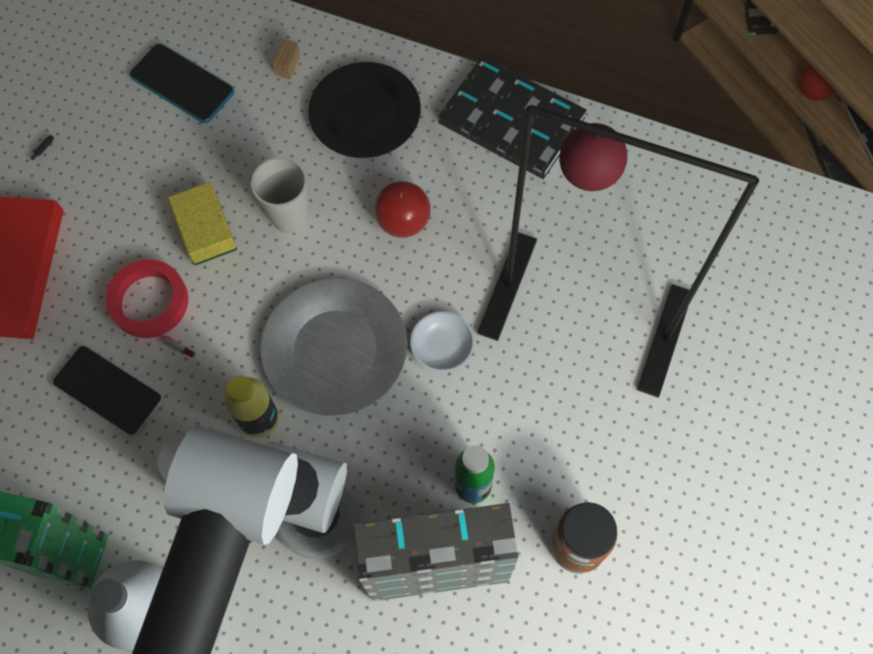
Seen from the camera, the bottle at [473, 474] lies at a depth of 3.9 feet.
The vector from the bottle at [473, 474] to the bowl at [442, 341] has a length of 0.8 feet.
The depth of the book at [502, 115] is 4.8 feet.
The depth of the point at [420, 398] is 4.4 feet.
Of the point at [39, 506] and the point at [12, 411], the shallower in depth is the point at [39, 506].
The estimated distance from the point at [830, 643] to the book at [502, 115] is 2.7 feet.
